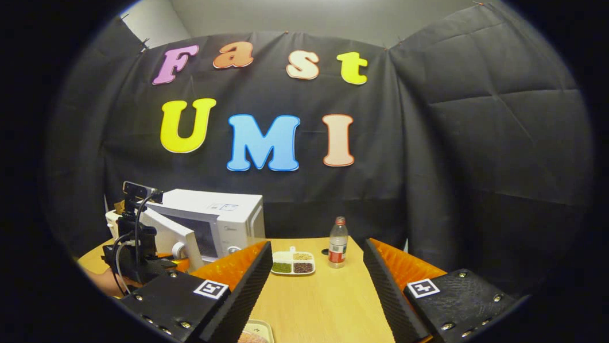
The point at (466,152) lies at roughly 46.5 centimetres from the camera.
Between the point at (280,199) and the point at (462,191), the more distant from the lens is the point at (280,199).
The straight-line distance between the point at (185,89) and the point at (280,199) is 89.1 centimetres.
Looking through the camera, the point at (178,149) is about 81.2 centimetres away.
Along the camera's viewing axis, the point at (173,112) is 79.3 centimetres out.
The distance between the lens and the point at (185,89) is 80.0 centimetres.
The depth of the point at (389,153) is 88.7 centimetres.
